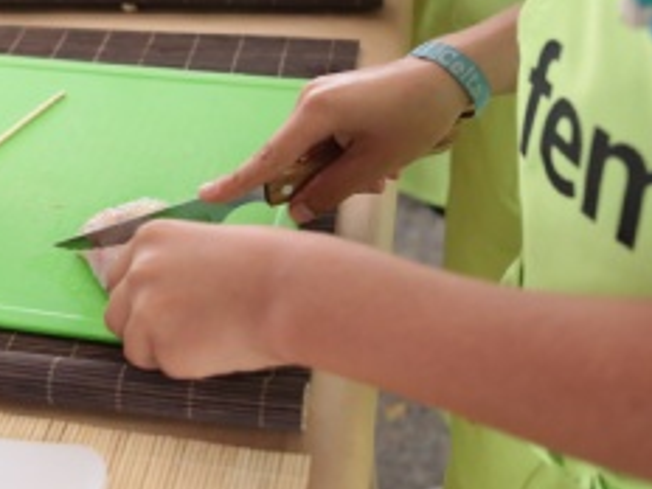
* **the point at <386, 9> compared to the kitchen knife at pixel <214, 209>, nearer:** kitchen knife at pixel <214, 209>
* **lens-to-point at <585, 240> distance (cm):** 59.3
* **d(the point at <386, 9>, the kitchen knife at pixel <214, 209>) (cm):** 31.5
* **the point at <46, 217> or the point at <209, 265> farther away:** point at <46, 217>
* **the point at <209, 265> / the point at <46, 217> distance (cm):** 20.7
